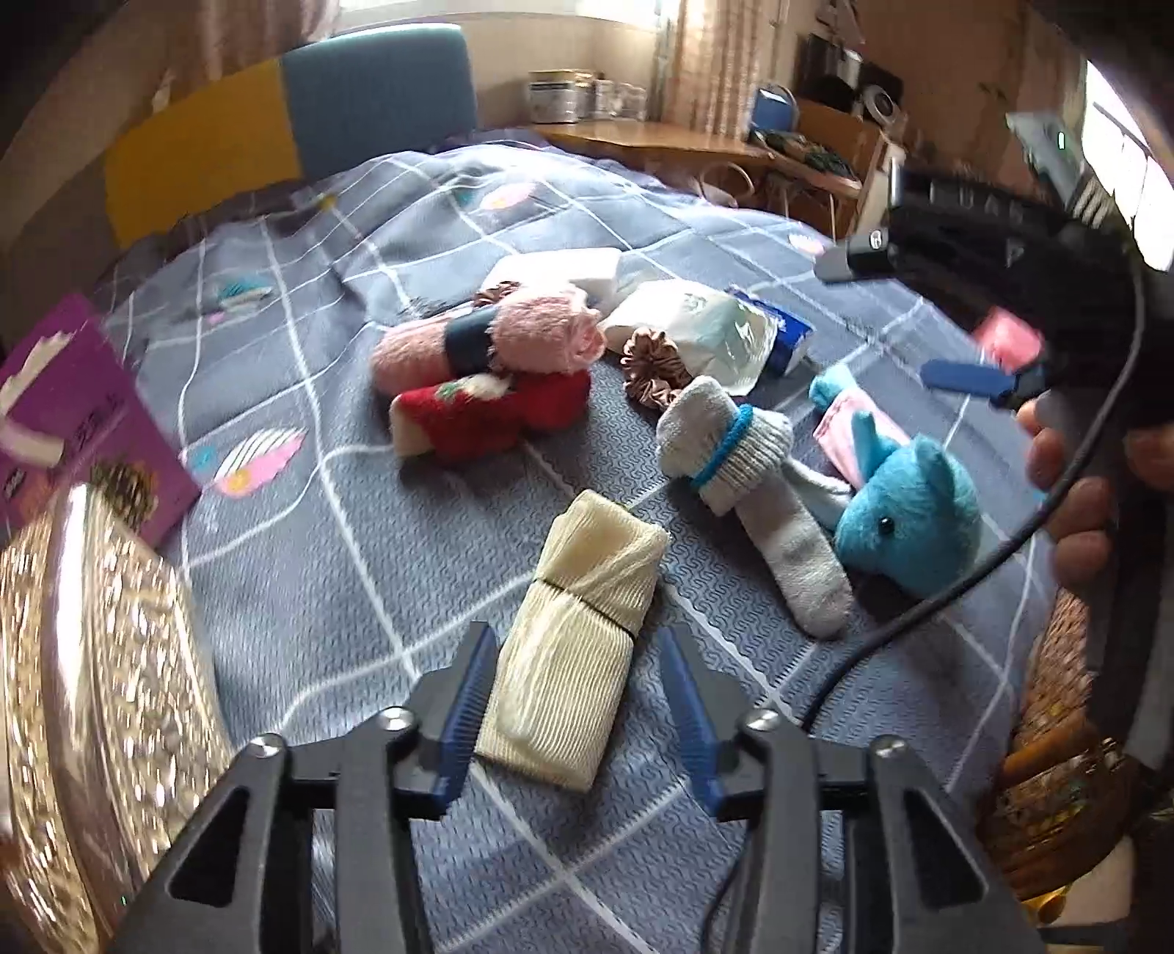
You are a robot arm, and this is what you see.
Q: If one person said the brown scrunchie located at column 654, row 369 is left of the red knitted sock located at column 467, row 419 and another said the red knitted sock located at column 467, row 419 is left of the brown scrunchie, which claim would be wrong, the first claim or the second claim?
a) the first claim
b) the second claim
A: a
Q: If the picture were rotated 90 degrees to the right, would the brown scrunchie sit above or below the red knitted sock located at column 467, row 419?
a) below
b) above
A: a
